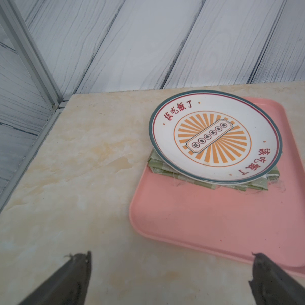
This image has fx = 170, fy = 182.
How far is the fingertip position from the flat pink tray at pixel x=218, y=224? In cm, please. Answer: 12.6
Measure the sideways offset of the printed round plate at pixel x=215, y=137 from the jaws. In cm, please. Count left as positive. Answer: -8.2
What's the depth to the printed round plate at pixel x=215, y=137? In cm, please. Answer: 27.2
